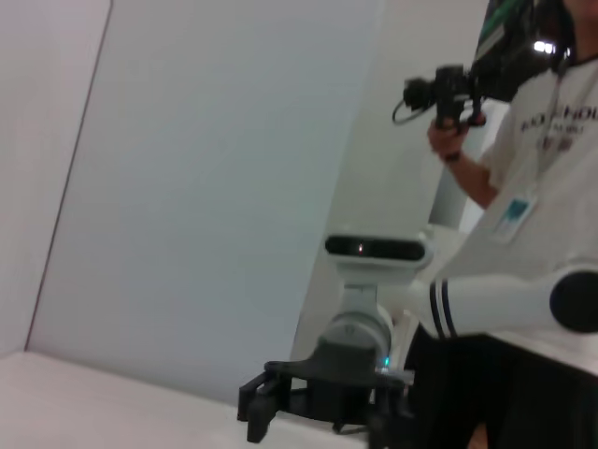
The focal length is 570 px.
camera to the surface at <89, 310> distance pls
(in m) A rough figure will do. Around 0.86 metres.
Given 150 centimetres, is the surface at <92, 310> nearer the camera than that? Yes.
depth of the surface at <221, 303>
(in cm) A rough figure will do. Roughly 87 centimetres from the viewpoint.
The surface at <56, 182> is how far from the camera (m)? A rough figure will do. Roughly 0.82 metres.
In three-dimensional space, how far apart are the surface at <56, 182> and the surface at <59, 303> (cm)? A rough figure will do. About 18 centimetres, straight-line.
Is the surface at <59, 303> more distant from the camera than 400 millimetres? Yes.
